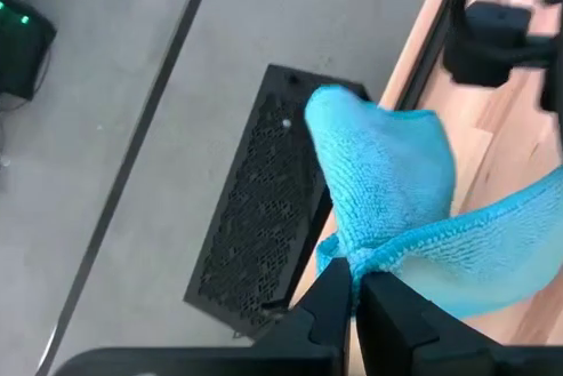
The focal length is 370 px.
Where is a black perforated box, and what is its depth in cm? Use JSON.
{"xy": [260, 206], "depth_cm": 82.5}
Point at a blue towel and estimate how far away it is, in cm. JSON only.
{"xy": [359, 254], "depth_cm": 10.3}
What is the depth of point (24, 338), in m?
1.919
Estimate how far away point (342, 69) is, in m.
1.424
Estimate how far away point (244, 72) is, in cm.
158.9
